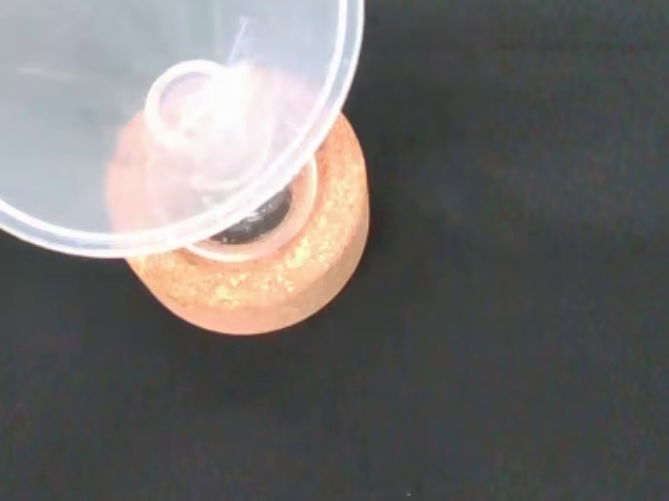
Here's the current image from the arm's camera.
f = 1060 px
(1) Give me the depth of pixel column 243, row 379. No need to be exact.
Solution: Roughly 33 centimeters.
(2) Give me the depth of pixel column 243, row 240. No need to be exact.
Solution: Roughly 31 centimeters.
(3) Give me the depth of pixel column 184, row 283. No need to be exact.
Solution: Roughly 31 centimeters.
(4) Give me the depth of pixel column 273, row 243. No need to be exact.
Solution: Roughly 31 centimeters.
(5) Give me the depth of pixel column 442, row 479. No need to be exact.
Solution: Roughly 31 centimeters.
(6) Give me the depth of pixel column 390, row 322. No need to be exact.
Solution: Roughly 33 centimeters.
